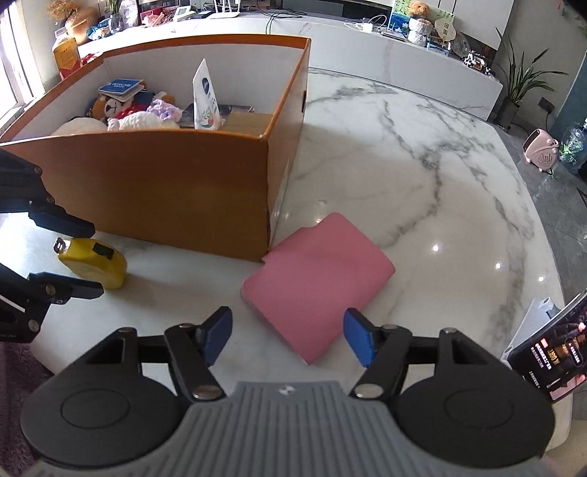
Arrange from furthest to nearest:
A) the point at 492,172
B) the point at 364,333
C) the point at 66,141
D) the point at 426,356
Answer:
1. the point at 492,172
2. the point at 66,141
3. the point at 364,333
4. the point at 426,356

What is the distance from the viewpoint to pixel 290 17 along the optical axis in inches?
47.85

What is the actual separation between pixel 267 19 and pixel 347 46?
1.610 feet

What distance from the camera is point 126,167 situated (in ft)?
0.48

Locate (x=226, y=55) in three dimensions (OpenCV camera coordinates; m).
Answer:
(-0.072, -0.225, 0.259)

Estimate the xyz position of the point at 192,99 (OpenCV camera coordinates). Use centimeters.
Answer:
(-13.0, -19.8, 31.5)

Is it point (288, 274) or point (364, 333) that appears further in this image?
point (288, 274)

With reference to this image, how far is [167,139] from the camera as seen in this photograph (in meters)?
0.13

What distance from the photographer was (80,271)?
0.552 feet

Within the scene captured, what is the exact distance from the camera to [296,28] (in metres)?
1.21

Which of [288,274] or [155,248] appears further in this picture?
[155,248]

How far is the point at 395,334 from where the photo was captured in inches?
3.42

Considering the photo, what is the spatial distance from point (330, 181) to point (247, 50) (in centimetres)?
18.1

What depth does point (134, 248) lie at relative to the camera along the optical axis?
0.713 ft

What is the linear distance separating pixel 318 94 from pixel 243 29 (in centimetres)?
140.1

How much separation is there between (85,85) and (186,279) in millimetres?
310

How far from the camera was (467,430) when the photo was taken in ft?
0.12
